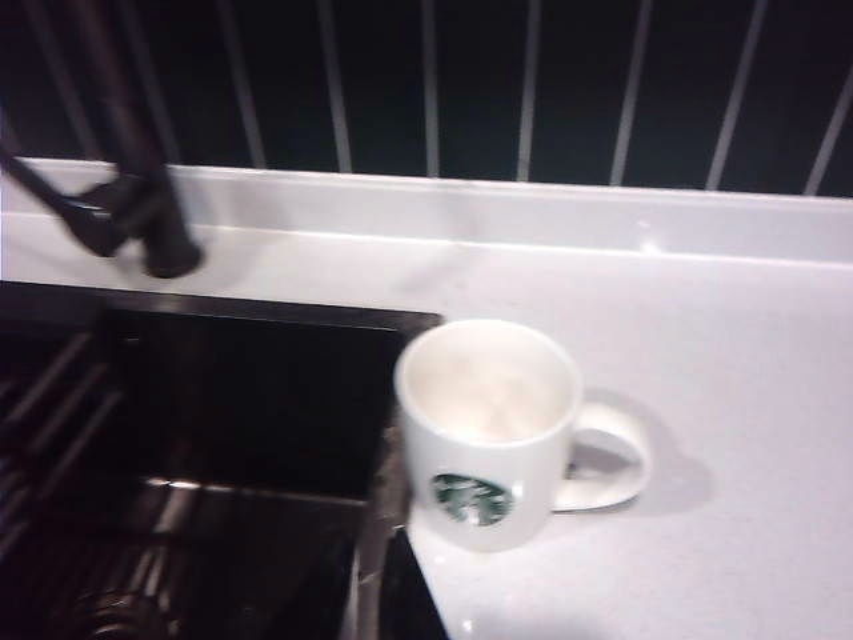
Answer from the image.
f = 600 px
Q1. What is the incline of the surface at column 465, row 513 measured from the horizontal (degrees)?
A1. Roughly 88°.

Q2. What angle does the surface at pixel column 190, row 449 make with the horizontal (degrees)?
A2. Roughly 88°.

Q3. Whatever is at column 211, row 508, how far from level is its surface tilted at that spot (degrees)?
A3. Roughly 14°.

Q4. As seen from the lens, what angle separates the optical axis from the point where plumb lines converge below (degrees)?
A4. Roughly 51°.

